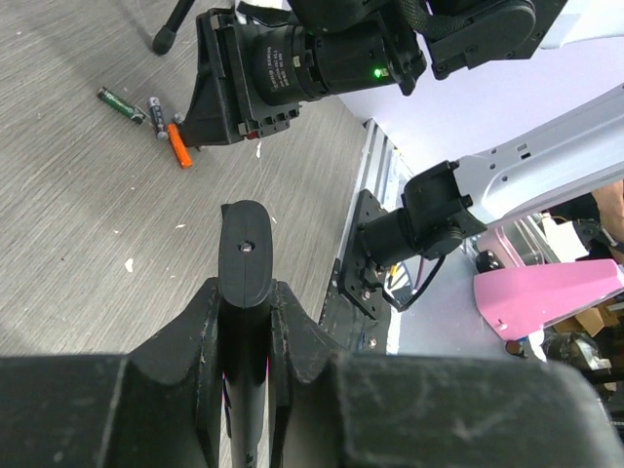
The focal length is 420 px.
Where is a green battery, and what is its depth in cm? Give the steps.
Location: (117, 102)
Edge pixels: (99, 91), (144, 120)
Size in the image = √((144 − 99)² + (120 − 91)²) = 54 px
True size ≈ 4.4 cm
Distance = focal length × true size / size in the image = 420 × 4.4 / 54 = 34.2 cm
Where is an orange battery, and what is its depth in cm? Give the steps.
Location: (176, 143)
Edge pixels: (168, 124), (188, 166)
Size in the image = √((188 − 168)² + (166 − 124)²) = 47 px
True size ≈ 4.4 cm
Distance = focal length × true size / size in the image = 420 × 4.4 / 47 = 39.3 cm
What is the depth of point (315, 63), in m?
0.292
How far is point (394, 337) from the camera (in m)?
0.516
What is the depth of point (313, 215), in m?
0.510
